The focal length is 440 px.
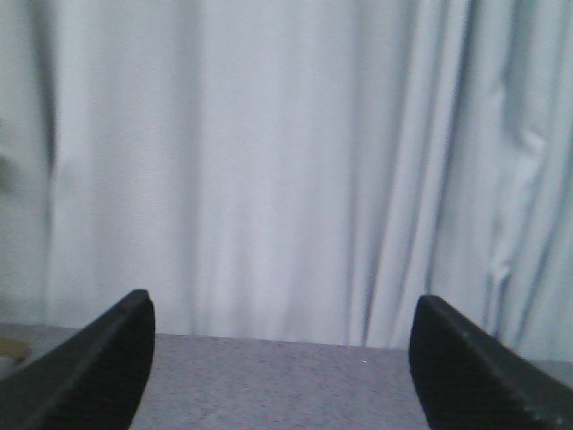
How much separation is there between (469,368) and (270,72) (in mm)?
444

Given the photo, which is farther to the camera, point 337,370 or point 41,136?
point 337,370

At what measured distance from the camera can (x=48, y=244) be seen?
0.515 metres

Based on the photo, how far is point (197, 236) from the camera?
54.8 cm

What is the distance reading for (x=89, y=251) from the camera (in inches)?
20.25

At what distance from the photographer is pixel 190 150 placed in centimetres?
51.0

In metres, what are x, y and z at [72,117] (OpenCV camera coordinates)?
(-0.224, -0.083, 0.463)

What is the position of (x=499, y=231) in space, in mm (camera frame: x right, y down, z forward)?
(255, 41, 534)

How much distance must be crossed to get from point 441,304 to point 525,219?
1.629 ft

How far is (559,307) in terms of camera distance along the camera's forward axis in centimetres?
60.0

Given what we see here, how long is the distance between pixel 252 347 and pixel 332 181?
0.771ft

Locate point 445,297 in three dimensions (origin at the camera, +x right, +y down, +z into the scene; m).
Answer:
(0.207, 0.131, 0.580)

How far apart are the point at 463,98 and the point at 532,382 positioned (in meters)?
0.471

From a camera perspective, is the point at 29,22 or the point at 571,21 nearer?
the point at 29,22

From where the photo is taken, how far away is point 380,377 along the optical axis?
54.0 centimetres

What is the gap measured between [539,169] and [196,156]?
0.399 meters

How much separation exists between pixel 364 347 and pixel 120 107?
0.424 meters

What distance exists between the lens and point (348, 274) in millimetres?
565

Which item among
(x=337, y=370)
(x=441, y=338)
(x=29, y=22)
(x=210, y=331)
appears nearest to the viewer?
(x=441, y=338)

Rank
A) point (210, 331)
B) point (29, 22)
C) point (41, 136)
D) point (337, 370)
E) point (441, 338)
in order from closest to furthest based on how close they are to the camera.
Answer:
point (441, 338) < point (29, 22) < point (41, 136) < point (337, 370) < point (210, 331)

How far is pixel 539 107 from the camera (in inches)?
19.61

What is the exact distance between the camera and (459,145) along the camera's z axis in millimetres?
513

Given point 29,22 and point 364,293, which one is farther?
point 364,293
